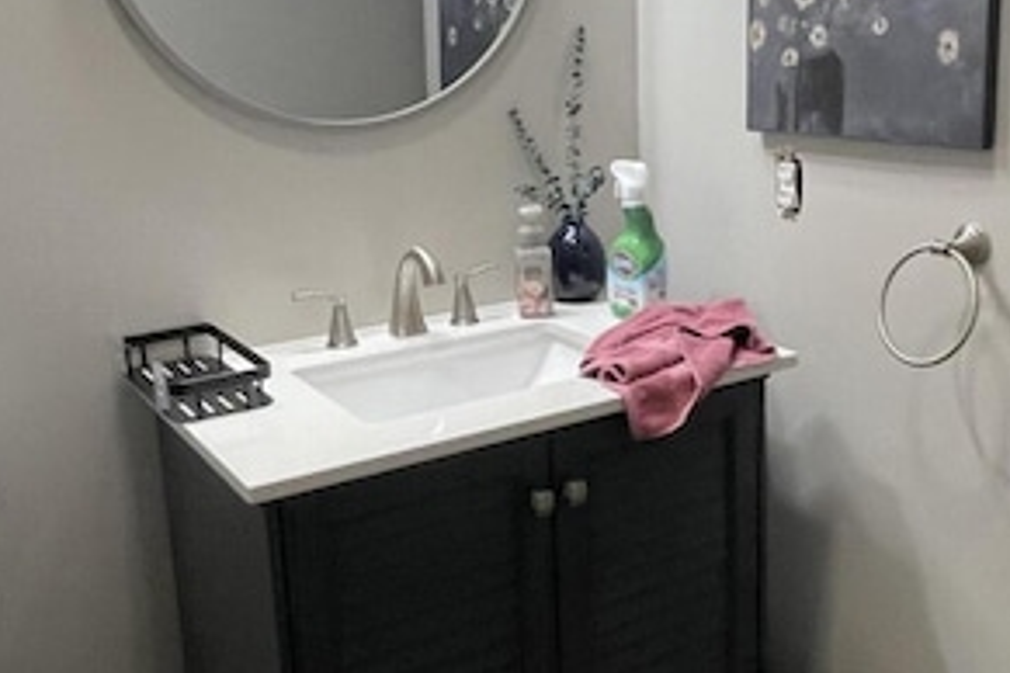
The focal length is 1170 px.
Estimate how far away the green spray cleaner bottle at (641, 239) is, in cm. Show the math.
Endpoints: (634, 158), (634, 313)
Actual span ≈ 25.0 cm
Span in the image = 313 − 158 = 155 px
Depth = focal length × actual span / span in the image = 1170 × 25.0 / 155 = 188.7 cm
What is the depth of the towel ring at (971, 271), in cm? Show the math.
Endpoints: (932, 239), (932, 370)
Actual span ≈ 16.9 cm
Span in the image = 370 − 239 = 131 px
Depth = focal length × actual span / span in the image = 1170 × 16.9 / 131 = 150.9 cm
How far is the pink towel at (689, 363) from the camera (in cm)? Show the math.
Endpoints: (620, 408), (747, 308)
Actual span ≈ 21.9 cm
Span in the image = √((747 − 620)² + (408 − 308)²) = 162 px
Depth = focal length × actual span / span in the image = 1170 × 21.9 / 162 = 158.2 cm
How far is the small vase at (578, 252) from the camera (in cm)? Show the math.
Endpoints: (575, 211), (582, 303)
Actual span ≈ 15.5 cm
Span in the image = √((582 − 575)² + (303 − 211)²) = 92 px
Depth = focal length × actual span / span in the image = 1170 × 15.5 / 92 = 197.1 cm
